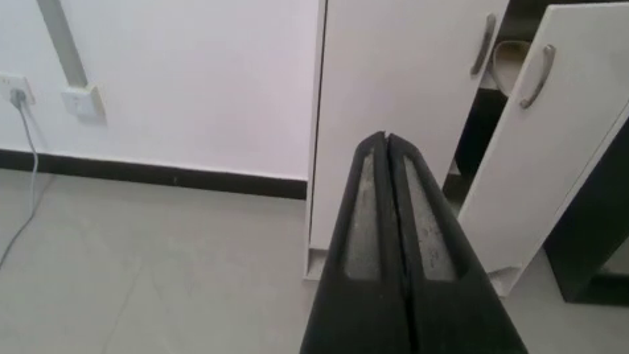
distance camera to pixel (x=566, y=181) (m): 0.721
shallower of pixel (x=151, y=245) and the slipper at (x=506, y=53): slipper at (x=506, y=53)
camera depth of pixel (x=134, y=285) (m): 0.999
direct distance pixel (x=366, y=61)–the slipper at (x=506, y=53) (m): 0.284
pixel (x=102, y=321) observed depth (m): 0.943
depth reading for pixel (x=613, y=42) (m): 0.543
